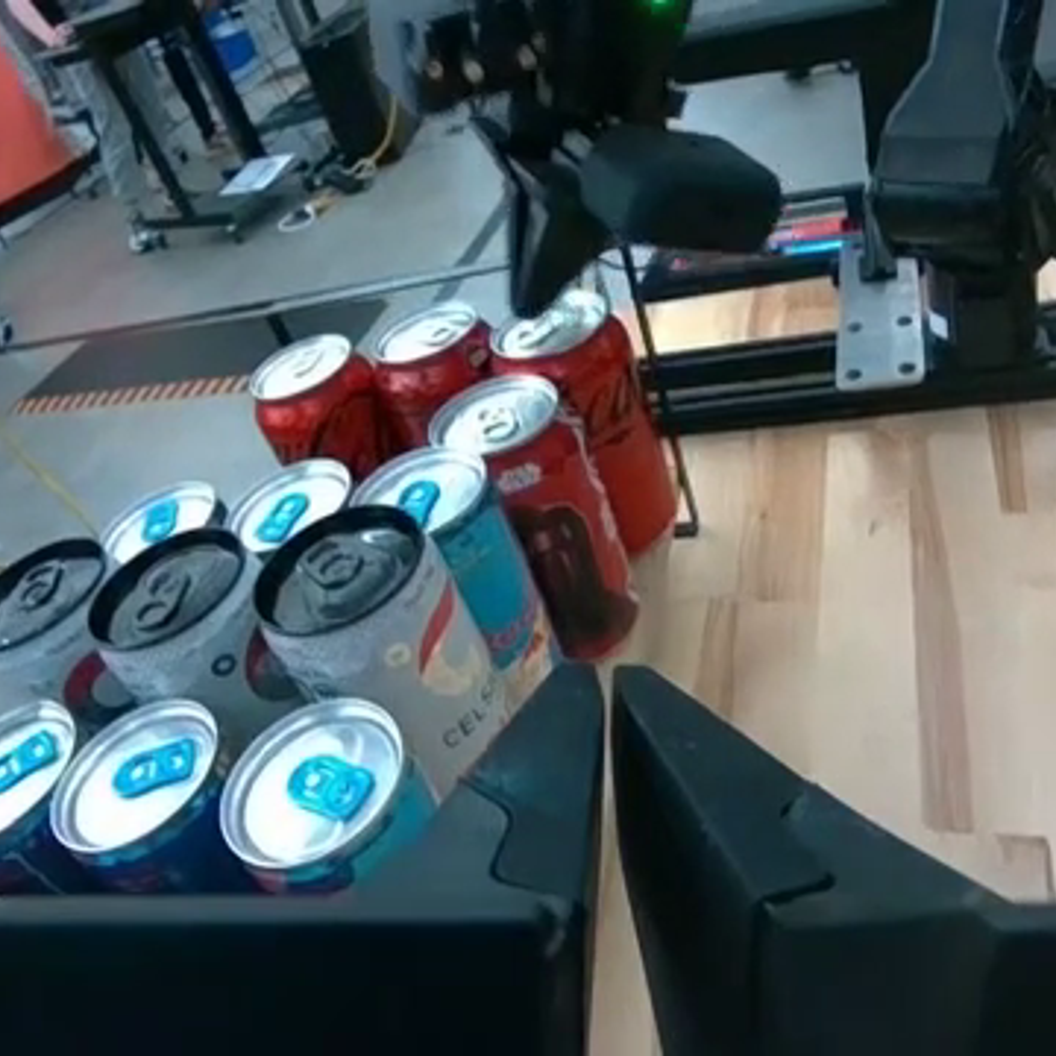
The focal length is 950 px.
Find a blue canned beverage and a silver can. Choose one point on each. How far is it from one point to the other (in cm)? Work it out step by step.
Blue canned beverage: pixel (142, 787), depth ≈ 26.3 cm
Silver can: pixel (371, 626), depth ≈ 26.0 cm
Gap across the image ≈ 7.9 cm
Depth gap = 26.3 - 26.0 = 0.3 cm
Straight-line distance = √(gap across the image² + depth gap²) = √(7.9² + 0.3²) = 7.9 cm
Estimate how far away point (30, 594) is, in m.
0.322
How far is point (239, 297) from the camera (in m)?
3.548
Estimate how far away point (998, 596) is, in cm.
44.3
